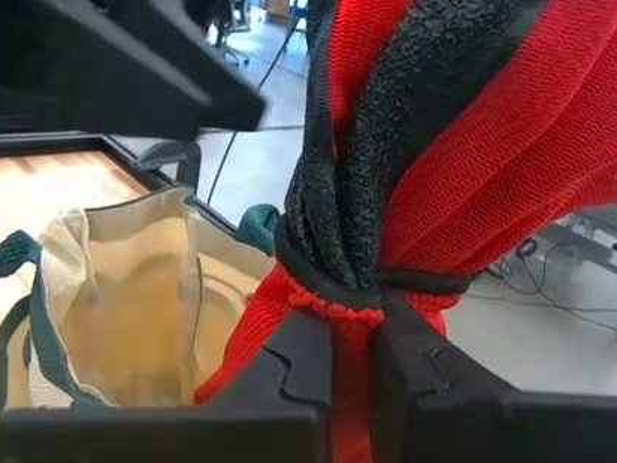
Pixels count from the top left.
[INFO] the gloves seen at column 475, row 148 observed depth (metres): 0.09
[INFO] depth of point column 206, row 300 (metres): 0.25
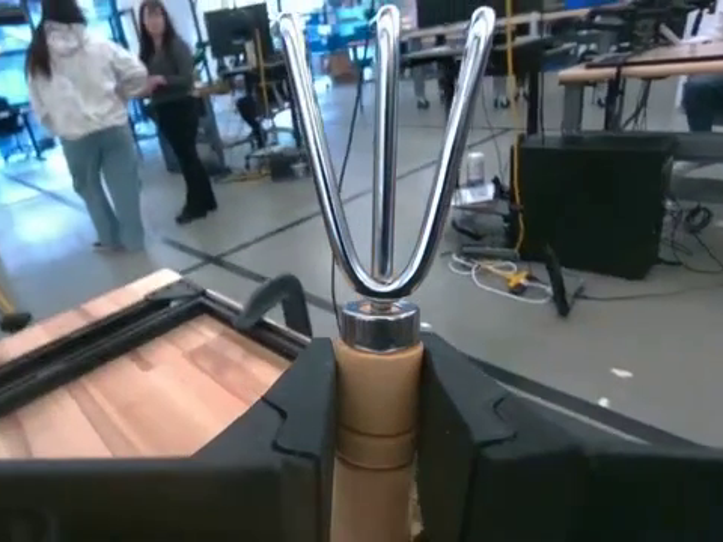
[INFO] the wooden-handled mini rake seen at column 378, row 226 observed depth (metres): 0.10
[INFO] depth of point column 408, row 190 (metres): 3.75
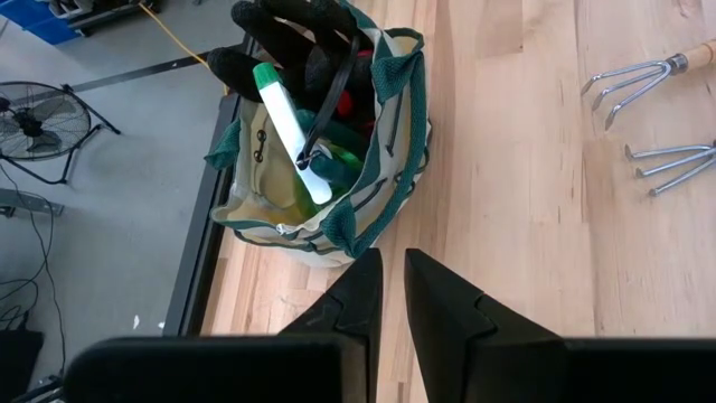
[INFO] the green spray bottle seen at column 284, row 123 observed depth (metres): 0.22
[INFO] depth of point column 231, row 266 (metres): 0.43
